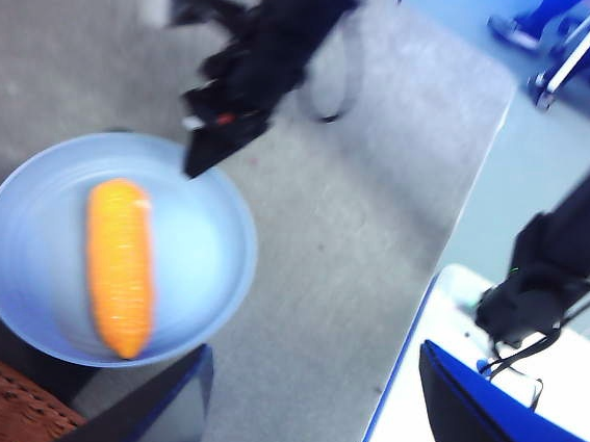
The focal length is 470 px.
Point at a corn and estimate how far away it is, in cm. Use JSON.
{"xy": [120, 263], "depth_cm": 40.2}
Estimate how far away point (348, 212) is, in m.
0.576
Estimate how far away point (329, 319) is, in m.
0.493
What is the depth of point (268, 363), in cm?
45.0
